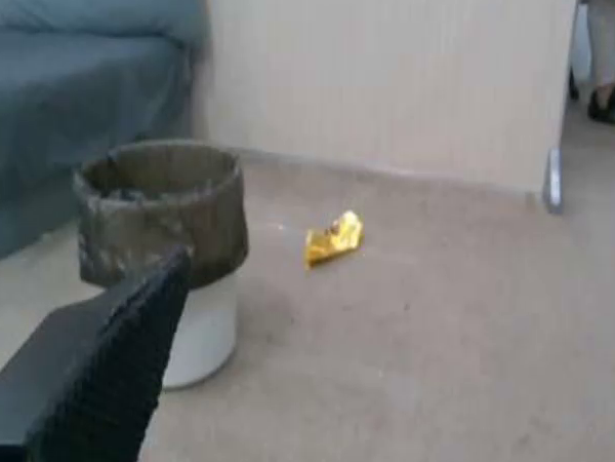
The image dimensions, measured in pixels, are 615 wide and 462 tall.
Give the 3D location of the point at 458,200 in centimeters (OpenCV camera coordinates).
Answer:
(45.0, -6.6, 145.0)

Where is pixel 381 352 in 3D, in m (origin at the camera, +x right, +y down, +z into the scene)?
(0.138, 0.169, 0.908)

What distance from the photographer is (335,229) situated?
1.247 m

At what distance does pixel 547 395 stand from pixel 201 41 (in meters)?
1.357

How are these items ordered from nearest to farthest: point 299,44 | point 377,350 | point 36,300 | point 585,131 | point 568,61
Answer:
point 377,350 → point 36,300 → point 568,61 → point 299,44 → point 585,131

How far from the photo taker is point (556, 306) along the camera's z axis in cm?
99.0

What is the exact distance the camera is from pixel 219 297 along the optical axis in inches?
33.08

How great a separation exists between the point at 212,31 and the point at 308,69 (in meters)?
0.340

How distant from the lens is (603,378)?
2.614 ft

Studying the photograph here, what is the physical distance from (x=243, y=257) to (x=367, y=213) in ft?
2.064

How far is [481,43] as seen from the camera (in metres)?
1.440

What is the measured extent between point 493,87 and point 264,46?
2.422 feet

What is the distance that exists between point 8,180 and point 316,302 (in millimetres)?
682

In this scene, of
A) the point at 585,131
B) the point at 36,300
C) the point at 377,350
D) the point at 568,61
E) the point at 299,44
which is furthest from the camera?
the point at 585,131

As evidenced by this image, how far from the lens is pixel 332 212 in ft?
4.608

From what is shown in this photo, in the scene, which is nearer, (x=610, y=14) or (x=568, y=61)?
(x=568, y=61)

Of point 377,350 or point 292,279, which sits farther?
point 292,279

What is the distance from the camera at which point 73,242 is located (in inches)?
50.73

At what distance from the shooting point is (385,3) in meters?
1.506

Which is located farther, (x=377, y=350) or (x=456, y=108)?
(x=456, y=108)

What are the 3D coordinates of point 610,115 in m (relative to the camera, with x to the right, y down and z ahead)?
(1.357, -0.390, 2.117)

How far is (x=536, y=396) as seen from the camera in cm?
78.3

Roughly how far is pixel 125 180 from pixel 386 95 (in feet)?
3.040
